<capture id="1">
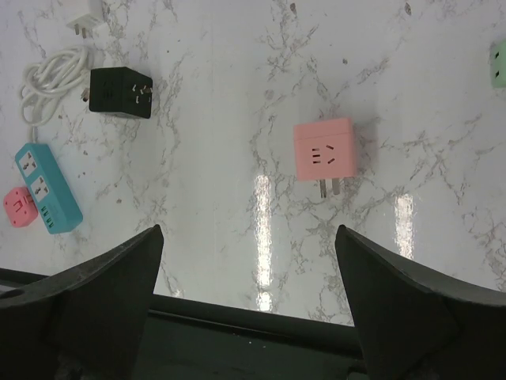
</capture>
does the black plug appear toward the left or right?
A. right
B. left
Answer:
B.
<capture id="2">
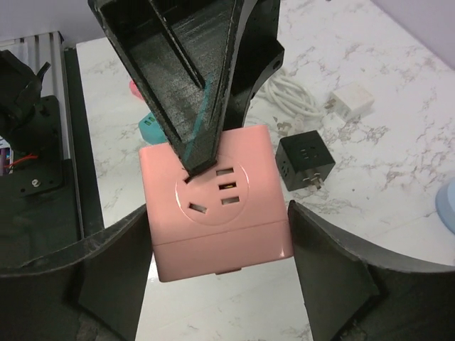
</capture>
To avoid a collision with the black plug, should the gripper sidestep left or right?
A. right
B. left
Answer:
B.
